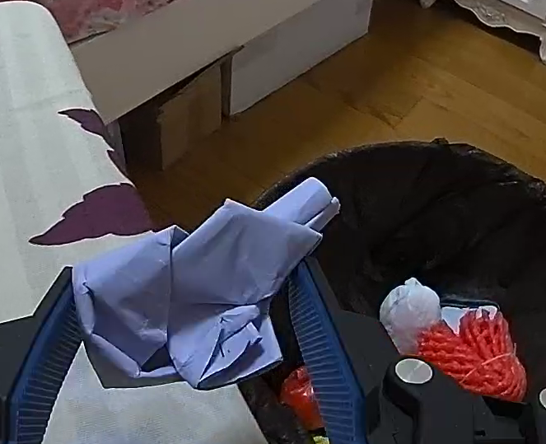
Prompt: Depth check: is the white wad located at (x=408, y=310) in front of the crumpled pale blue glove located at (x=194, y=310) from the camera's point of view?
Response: no

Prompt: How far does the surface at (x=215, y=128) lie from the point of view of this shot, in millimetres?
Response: 1154 millimetres

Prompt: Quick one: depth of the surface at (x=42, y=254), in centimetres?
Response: 17.4 centimetres

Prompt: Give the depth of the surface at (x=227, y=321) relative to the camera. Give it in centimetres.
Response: 10.6 centimetres

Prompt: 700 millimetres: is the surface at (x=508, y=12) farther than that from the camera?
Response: yes

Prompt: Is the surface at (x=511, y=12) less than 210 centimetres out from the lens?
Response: yes

